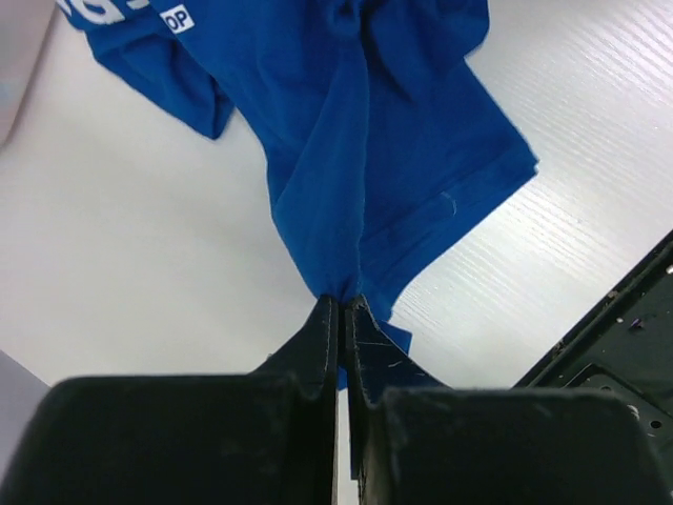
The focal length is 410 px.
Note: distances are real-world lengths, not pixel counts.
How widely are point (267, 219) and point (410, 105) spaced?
13.4 centimetres

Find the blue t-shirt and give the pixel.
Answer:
[358,159]

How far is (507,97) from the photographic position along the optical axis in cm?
25.8

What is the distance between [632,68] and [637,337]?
6.78 inches

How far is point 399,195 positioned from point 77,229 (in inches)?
11.25

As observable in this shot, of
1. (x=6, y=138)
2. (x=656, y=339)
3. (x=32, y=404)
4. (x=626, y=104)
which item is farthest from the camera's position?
(x=32, y=404)

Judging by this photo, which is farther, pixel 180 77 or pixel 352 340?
pixel 180 77

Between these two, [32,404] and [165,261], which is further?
[32,404]

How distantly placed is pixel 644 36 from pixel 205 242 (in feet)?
1.062

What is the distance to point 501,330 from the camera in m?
0.299

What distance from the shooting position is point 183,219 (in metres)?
0.333

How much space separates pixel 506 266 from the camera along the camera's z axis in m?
0.286

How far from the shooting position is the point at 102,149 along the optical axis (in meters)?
0.333

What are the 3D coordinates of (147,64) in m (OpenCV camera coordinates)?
(-0.133, -0.129, 0.278)

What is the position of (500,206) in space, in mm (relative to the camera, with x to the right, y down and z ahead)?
(107, -31, 276)

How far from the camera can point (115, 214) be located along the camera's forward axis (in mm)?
347

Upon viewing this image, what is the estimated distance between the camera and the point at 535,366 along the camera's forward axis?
300 mm

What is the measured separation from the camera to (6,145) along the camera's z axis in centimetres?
35.2
